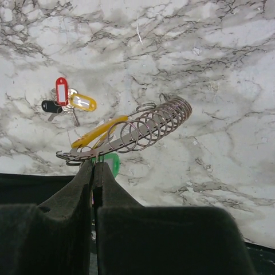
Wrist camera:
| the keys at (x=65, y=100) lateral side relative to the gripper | left |
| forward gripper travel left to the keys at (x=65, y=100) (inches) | 8.6 |
